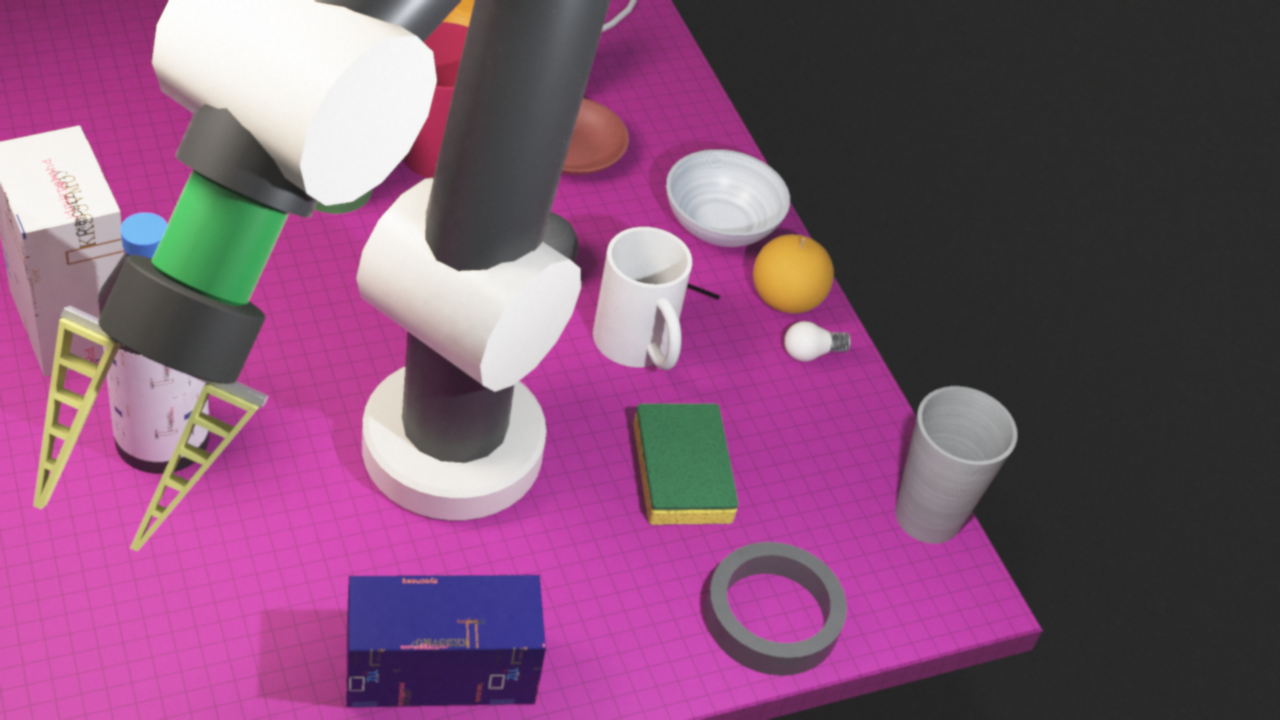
what is distance of the bowl seen at (726, 197) to the camera
[A] 5.2 feet
[B] 7.3 feet
Answer: [A] 5.2 feet
Please report the distance between the lens and the box seen at (444, 640).
[A] 2.6 feet
[B] 3.8 feet
Answer: [B] 3.8 feet
Please compute the straight-line distance between the cup seen at (944, 477) and the mug seen at (638, 308).
[A] 1.4 feet
[B] 0.9 feet
[C] 0.6 feet
[D] 0.4 feet
Answer: [B] 0.9 feet
Taking 8 feet as the threshold, is the mug seen at (638, 308) beyond it from the camera?
[A] No
[B] Yes
Answer: [A] No
how about the cup seen at (944, 477), is it farther than 7 feet from the camera
[A] Yes
[B] No
Answer: [B] No
Does the gap between the lens and point (173, 398) exceed 8.9 feet?
[A] No
[B] Yes
Answer: [A] No
